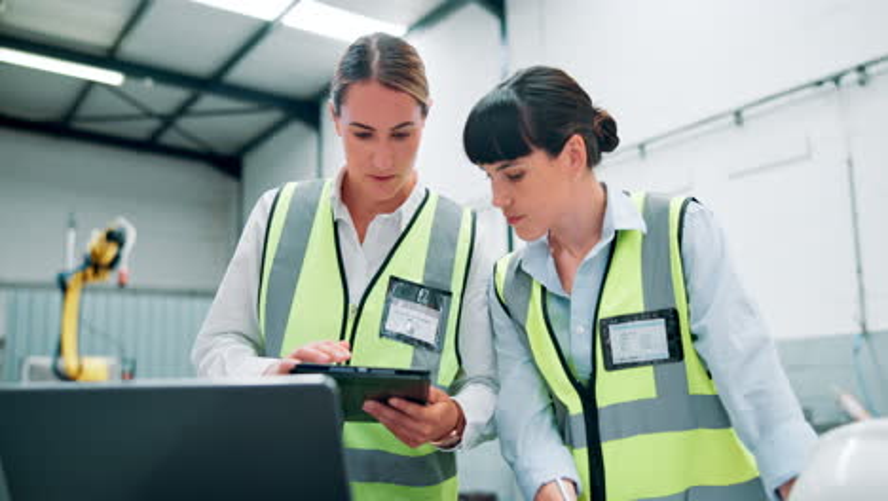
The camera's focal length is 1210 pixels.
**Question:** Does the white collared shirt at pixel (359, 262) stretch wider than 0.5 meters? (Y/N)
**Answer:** N

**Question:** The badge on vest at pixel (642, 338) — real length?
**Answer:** 0.11 meters

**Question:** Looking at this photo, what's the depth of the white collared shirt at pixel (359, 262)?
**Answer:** 1.85 meters

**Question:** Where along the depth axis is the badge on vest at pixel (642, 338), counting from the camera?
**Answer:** 1.71 meters

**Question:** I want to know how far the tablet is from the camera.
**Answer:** 1.51 meters

